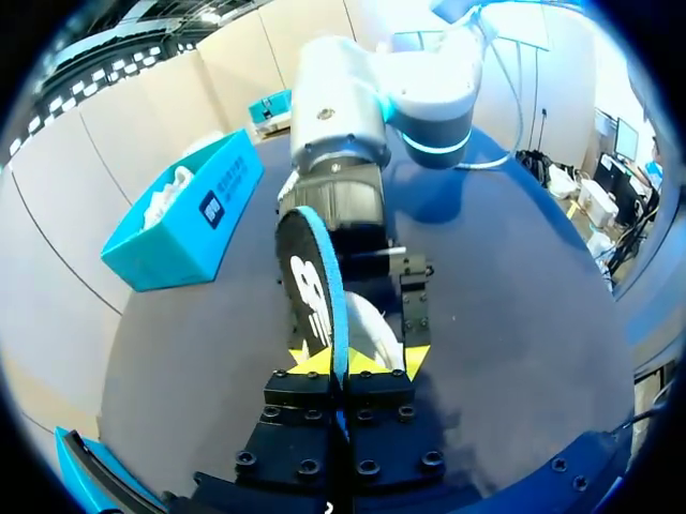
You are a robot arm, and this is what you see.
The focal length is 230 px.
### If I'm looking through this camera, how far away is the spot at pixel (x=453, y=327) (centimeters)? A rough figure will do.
Close to 21 cm.

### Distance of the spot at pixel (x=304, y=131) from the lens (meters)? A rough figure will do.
The depth is 0.17 m.

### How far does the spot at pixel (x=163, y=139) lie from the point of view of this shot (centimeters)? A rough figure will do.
139 cm or so.

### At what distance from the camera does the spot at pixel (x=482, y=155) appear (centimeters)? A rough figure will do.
Roughly 40 cm.

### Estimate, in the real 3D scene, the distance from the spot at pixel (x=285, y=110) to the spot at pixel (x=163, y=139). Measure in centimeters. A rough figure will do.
126 cm or so.

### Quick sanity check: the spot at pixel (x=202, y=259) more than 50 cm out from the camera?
no

